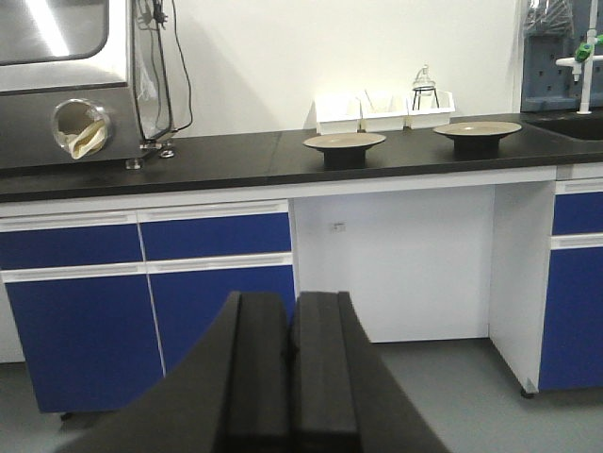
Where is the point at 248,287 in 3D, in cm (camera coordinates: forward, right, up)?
(125.8, -11.3, -21.5)

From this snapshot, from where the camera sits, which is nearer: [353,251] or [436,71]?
[353,251]

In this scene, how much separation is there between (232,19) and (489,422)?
157.4cm

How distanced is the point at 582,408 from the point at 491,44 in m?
1.240

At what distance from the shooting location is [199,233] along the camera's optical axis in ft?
3.992

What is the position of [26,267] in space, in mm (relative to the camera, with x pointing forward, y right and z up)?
(1263, -706, -160)

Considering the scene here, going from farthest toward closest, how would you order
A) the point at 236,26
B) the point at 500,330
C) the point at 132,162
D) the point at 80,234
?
the point at 236,26, the point at 500,330, the point at 132,162, the point at 80,234

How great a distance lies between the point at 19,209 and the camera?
1.206 m

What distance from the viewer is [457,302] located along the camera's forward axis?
1.634 meters

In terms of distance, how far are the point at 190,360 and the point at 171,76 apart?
6.114 feet

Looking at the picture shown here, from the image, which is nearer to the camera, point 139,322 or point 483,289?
point 139,322

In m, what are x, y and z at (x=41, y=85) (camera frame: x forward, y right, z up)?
(1.246, -0.658, 0.324)

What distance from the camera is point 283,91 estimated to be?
5.953 feet

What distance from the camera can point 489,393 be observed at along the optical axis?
143.4cm

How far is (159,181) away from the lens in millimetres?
1179

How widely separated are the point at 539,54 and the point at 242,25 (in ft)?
3.574

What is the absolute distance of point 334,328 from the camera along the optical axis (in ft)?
0.306

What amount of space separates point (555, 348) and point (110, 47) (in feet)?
4.785

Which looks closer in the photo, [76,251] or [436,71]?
[76,251]

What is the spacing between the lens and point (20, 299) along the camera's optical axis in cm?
129.0

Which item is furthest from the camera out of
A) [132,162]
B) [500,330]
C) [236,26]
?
[236,26]

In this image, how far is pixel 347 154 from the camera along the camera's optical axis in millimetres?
1209

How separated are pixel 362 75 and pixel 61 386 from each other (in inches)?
57.12
